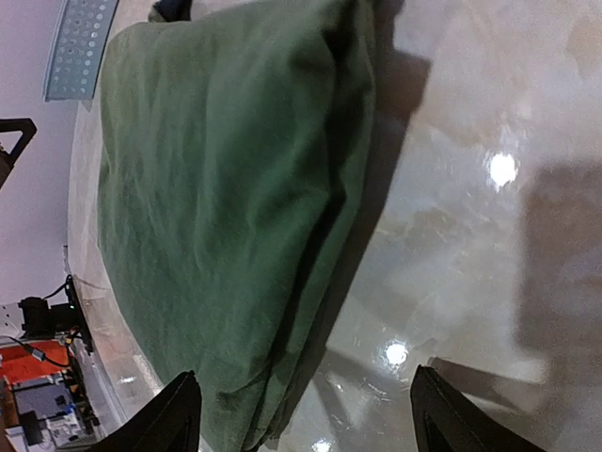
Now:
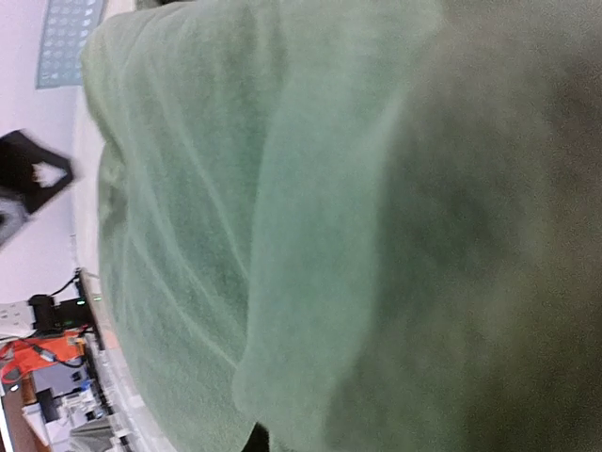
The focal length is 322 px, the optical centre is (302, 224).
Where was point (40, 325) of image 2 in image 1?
[30, 326]
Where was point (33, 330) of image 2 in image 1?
[23, 331]
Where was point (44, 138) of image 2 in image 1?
[47, 151]
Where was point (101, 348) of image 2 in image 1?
[90, 351]
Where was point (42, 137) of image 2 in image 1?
[45, 149]
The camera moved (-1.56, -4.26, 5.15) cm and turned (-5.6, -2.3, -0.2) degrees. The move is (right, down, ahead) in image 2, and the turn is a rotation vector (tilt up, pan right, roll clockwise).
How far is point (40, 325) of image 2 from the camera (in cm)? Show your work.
Same point in image 1: (30, 326)
Lens distortion: too large to triangulate
Depth by eye ≈ 45.9 cm
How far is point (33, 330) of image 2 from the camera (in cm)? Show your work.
Same point in image 1: (23, 331)
Lens distortion: too large to triangulate
Depth by eye ≈ 44.8 cm
